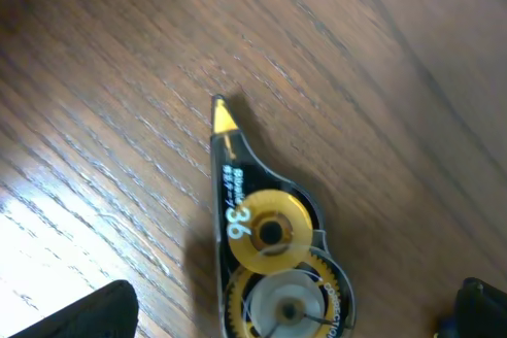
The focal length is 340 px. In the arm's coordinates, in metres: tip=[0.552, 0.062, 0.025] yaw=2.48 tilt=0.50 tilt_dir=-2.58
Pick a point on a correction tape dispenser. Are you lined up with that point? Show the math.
Correction tape dispenser: at (269, 269)
Spot straight below the gripper: (280, 287)
Error right in the picture ≈ -0.004 m
Error up in the picture ≈ 0.007 m
Picture right, in the arm's axes = (cos(yaw), sin(yaw)) = (cos(2.48), sin(2.48)) = (-0.789, 0.614)
Picture up, in the arm's axes = (-sin(yaw), cos(yaw)) = (-0.614, -0.789)
Move = error right × picture right + error up × picture up = -0.004 × (-0.789, 0.614) + 0.007 × (-0.614, -0.789) = (-0.001, -0.008) m
New position = tip + move = (0.552, 0.062) + (-0.001, -0.008) = (0.551, 0.054) m
Length of the move = √((-0.001)² + (-0.008)²) = 0.008 m
Lined up (within 0.02 m)? 0.008 < 0.02, so yes
